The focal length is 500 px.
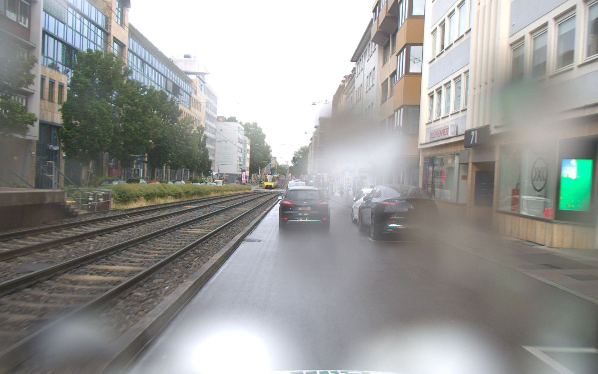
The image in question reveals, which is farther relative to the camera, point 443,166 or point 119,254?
point 443,166

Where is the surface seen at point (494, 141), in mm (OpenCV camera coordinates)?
(6377, -1347, 16796)

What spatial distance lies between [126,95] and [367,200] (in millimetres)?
35831

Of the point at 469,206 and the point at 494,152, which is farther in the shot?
the point at 469,206

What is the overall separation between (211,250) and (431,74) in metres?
18.1

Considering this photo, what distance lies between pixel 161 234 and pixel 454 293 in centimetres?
969

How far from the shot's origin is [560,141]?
1261 centimetres

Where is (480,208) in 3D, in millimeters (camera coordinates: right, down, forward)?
(6579, 859, 18765)

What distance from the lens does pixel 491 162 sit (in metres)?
18.7

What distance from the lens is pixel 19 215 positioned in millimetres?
15202

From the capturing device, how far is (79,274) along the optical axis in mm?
8245

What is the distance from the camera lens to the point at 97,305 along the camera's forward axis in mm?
6063

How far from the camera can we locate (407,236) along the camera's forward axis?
46.7 feet

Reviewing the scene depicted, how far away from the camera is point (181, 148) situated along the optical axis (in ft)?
229

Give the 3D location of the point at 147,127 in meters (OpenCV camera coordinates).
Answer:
(-14.87, -5.18, 47.88)

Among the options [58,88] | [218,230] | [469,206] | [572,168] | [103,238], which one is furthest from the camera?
[58,88]

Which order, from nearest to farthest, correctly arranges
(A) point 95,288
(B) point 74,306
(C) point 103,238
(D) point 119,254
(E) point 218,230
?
(B) point 74,306 < (A) point 95,288 < (D) point 119,254 < (C) point 103,238 < (E) point 218,230

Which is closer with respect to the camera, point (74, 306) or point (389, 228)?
point (74, 306)

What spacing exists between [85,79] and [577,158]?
36.2m

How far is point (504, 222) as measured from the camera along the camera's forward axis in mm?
15809

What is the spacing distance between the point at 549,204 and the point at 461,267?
6.14m

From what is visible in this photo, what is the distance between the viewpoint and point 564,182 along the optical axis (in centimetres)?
1260

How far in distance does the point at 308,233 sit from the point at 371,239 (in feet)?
7.66
